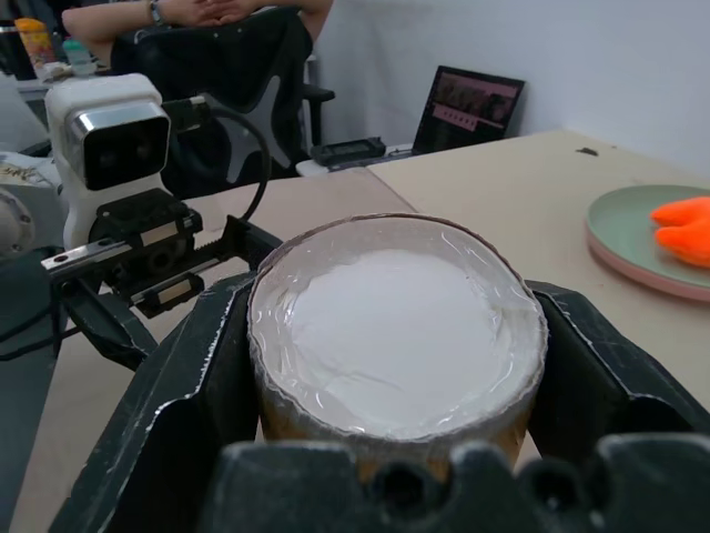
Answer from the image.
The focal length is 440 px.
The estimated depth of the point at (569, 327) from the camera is 73mm.
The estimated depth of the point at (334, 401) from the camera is 68mm.
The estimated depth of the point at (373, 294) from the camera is 83mm.
